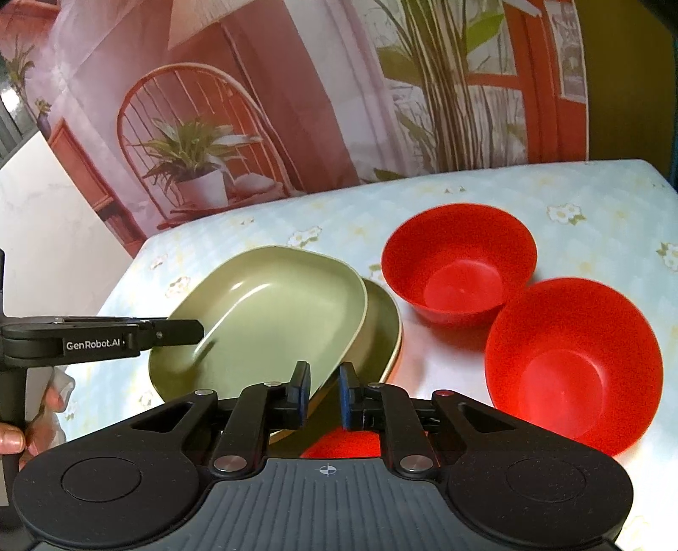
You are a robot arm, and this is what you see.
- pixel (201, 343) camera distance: 21.4 centimeters
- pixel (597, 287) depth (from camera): 14.4 centimeters
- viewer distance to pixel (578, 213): 24.8 centimeters
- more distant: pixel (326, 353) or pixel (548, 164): pixel (548, 164)
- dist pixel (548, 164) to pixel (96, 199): 109.1 centimeters
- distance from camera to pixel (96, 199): 74.7 centimeters
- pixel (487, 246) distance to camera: 24.0 centimeters
